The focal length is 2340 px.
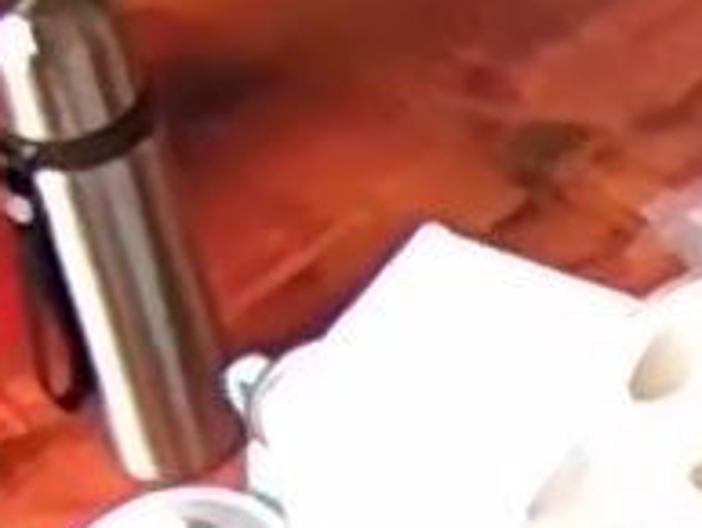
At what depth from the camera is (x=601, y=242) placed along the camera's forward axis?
1.144m

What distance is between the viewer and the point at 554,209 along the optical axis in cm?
117.3

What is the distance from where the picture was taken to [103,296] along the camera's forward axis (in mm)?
1003

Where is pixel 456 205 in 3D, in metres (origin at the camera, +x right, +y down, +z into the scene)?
(0.054, -0.030, 1.195)

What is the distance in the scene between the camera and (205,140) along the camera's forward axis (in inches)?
49.40

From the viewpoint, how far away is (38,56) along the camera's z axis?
93.8cm

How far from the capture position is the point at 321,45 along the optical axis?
1294 millimetres

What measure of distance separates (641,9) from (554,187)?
0.149 metres

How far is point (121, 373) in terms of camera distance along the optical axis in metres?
1.031

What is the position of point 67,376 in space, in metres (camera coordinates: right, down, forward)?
(-0.124, 0.050, 1.056)

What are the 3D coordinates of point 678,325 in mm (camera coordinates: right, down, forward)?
(106, 20, 756)

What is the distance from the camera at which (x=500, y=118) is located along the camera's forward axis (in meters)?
1.242

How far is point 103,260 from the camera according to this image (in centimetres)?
99.6
